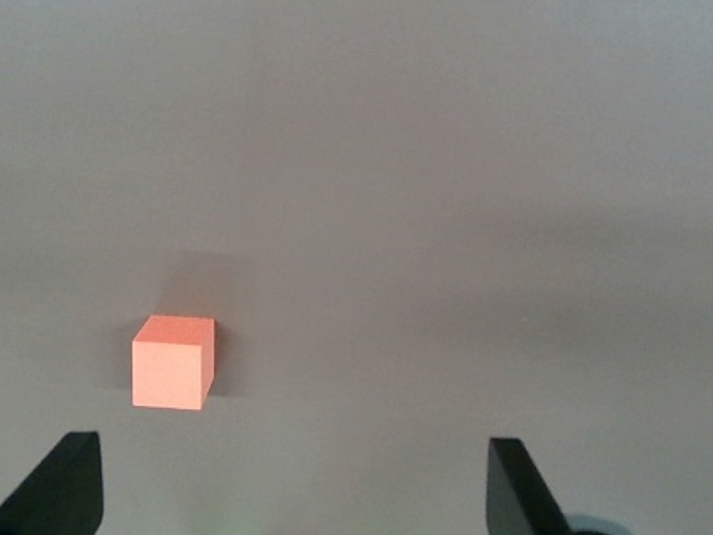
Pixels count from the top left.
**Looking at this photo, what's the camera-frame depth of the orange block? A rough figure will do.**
567 mm

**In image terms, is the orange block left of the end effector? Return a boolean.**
true

